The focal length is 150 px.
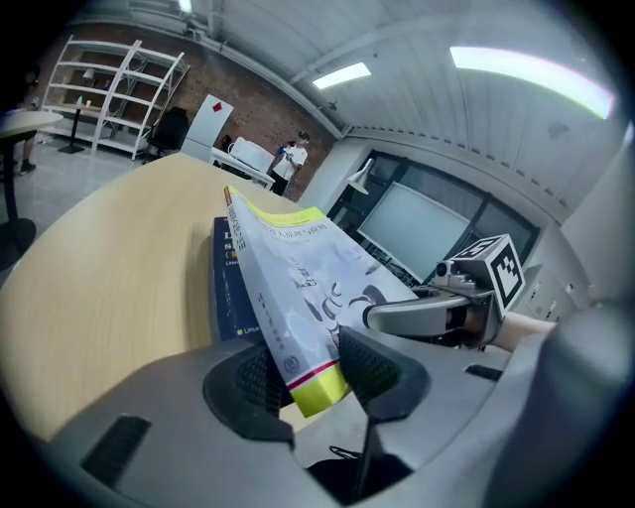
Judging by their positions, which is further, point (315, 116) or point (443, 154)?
point (315, 116)

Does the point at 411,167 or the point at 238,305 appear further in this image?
the point at 411,167

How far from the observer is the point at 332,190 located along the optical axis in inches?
129.95

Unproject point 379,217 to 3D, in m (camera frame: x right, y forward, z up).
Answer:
(1.228, 2.752, 0.728)

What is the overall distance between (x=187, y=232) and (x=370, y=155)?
3980mm

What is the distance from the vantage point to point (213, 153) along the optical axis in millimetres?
1191

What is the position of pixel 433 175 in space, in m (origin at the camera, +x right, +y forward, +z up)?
(2.150, 2.161, 1.479)

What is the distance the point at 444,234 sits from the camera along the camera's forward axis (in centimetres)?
191.6

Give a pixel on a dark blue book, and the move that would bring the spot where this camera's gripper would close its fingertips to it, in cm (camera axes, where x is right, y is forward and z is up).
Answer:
[230, 288], offset (-8.6, 1.4, 2.3)

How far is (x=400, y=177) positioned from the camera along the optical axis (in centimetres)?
260.5

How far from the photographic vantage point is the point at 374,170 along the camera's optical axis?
303.6 centimetres

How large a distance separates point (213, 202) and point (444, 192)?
312.2 centimetres

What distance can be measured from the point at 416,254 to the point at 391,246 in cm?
45.6

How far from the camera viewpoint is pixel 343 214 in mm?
3493

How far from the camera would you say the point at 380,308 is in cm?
13.5

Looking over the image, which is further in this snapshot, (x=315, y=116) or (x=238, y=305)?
(x=315, y=116)

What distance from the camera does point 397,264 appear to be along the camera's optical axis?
2.41m

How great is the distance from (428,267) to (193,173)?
2.75m
